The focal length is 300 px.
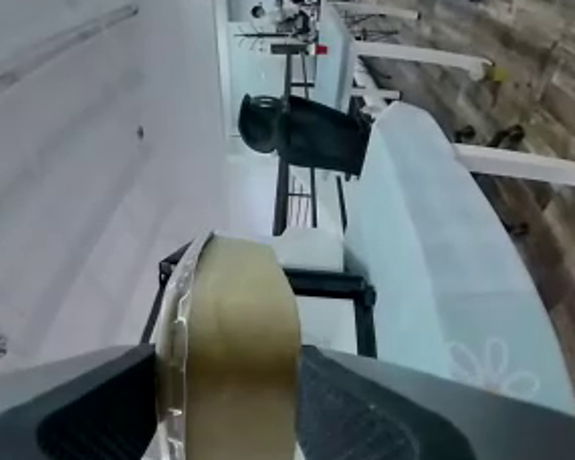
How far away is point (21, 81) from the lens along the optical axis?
186.3 centimetres

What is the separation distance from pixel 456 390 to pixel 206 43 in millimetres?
4824

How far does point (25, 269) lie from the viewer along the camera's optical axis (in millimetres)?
2324

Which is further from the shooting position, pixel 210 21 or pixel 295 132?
pixel 210 21

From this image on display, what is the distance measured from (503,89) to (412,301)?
4.070 feet

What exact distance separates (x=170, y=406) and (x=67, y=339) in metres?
4.008

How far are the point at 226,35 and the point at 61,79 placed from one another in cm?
250.8

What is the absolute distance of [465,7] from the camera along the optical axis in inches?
52.68

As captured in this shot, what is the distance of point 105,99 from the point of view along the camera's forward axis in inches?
129.29

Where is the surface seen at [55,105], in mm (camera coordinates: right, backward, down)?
(-2364, -2429, -1264)

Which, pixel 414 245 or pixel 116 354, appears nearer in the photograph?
pixel 116 354

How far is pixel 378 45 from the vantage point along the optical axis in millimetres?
1190

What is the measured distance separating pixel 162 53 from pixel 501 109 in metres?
4.443

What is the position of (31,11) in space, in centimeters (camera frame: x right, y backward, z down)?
(-224.0, -173.7, -196.6)

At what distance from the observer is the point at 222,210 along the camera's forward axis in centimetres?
508.8

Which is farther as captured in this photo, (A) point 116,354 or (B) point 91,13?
(B) point 91,13

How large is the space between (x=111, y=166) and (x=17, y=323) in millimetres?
2346

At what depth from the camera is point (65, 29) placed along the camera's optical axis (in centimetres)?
223.3

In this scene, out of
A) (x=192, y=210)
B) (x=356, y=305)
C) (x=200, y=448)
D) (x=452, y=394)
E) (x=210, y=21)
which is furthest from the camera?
(x=192, y=210)

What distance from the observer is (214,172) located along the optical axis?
4970mm

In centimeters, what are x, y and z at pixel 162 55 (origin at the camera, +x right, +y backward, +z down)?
(-182.6, -391.2, -264.4)

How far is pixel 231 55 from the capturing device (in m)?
4.137

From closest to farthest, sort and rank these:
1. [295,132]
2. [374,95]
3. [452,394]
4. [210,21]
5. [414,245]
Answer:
[452,394] < [414,245] < [295,132] < [374,95] < [210,21]
